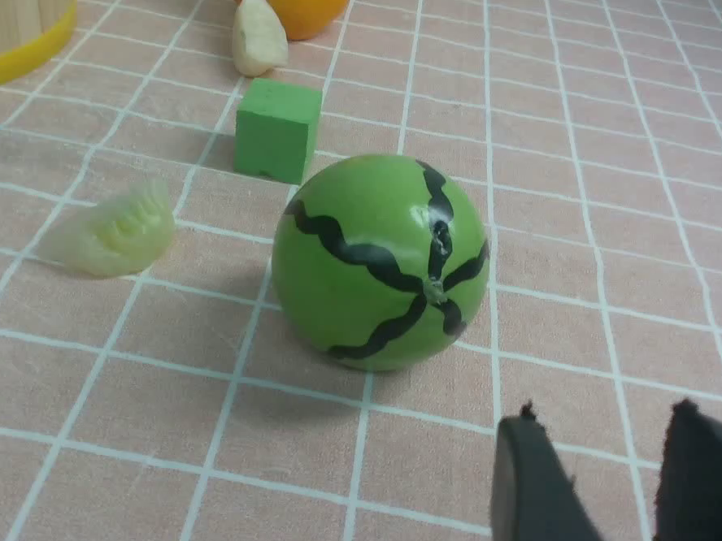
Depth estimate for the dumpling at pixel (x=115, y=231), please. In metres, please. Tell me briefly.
Maybe 0.287m.
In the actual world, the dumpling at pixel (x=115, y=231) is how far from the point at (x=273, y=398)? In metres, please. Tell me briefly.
Estimated: 0.093m.
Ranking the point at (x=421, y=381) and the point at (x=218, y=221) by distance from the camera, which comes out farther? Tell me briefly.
My answer is the point at (x=218, y=221).
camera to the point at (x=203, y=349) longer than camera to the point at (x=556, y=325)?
no
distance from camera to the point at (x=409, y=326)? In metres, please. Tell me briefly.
The depth is 0.240m.
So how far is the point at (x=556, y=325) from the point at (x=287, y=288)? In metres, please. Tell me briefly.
My estimate is 0.128m.
